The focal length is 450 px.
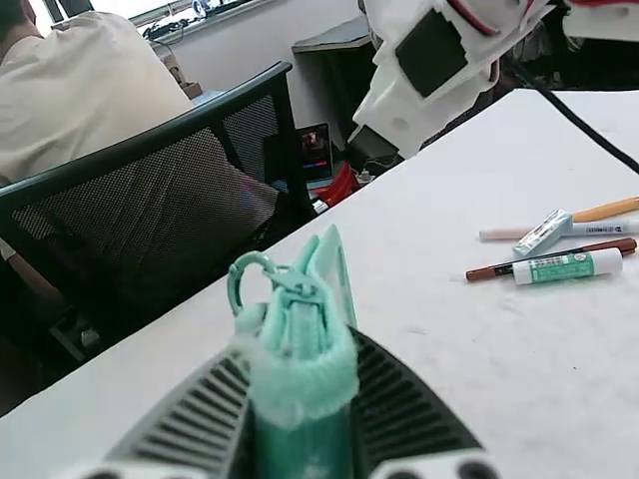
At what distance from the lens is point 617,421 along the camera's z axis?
276 millimetres

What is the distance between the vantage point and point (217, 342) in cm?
47.0

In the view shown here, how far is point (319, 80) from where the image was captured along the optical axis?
7.944 feet

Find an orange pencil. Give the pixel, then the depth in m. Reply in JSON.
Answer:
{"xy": [608, 209], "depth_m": 0.414}

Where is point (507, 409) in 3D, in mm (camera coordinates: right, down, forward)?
(127, 115, 308)

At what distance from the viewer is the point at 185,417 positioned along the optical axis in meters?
0.10

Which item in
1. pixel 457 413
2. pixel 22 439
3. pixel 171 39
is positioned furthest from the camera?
pixel 171 39

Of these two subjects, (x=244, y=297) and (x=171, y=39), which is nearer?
(x=244, y=297)

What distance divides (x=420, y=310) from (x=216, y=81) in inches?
80.96

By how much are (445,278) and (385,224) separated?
5.39 inches

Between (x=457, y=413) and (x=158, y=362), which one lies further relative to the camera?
(x=158, y=362)

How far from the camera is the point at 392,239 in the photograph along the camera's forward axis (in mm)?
521

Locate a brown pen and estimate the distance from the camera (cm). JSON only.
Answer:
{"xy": [500, 269], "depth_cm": 40.9}

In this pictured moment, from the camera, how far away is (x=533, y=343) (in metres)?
0.34

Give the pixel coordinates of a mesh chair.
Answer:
[151,200]

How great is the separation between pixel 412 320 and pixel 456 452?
1.073 feet

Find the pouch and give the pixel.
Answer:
(328, 269)

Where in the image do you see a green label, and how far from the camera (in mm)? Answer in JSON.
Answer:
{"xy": [568, 265], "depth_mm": 373}

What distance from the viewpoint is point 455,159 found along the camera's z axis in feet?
2.07

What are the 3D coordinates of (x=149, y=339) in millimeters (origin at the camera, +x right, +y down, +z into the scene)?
(-197, 114, 519)

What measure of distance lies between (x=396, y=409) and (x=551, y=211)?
436 millimetres

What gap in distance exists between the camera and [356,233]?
55.8 cm
